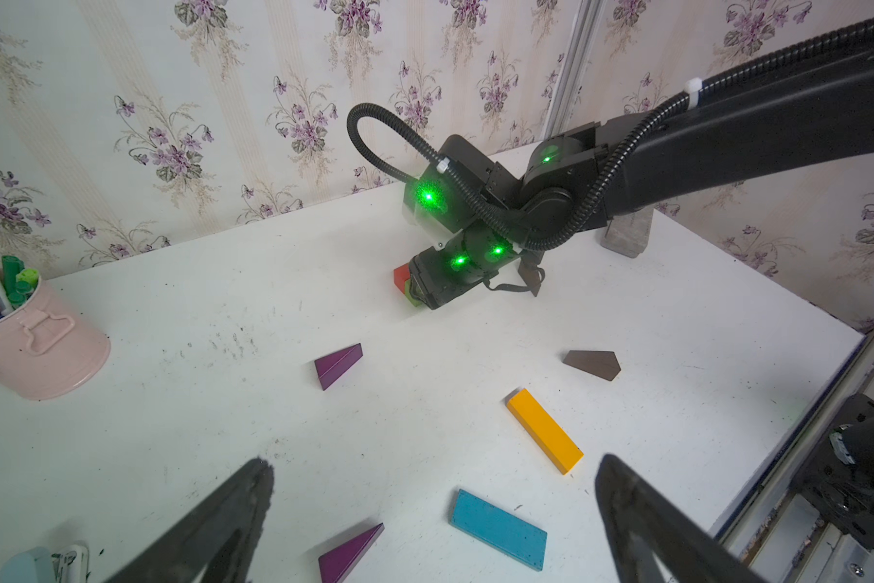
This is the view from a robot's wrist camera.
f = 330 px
The sideways correction needed to align the end effector with the purple wedge at pixel (348, 554) is 7 cm left.
Seen from the wrist camera, the purple wedge at pixel (348, 554) sits off the gripper axis vertically, at 23 cm down.
The forward offset of the purple wedge at pixel (348, 554) from the gripper's fingertips along the gripper's pointing direction is 9 cm.
